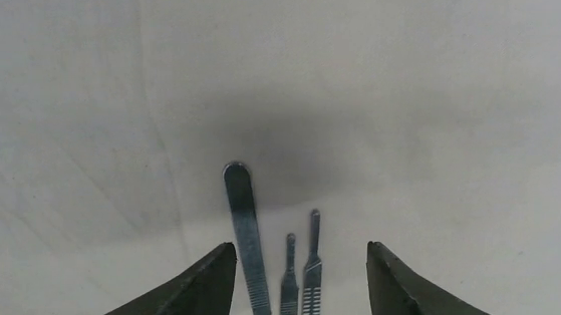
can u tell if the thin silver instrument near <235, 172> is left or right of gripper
Left
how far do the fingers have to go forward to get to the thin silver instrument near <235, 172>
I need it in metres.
Approx. 0.033 m
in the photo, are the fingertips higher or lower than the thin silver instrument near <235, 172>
Lower
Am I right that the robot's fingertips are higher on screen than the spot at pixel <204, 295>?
Yes
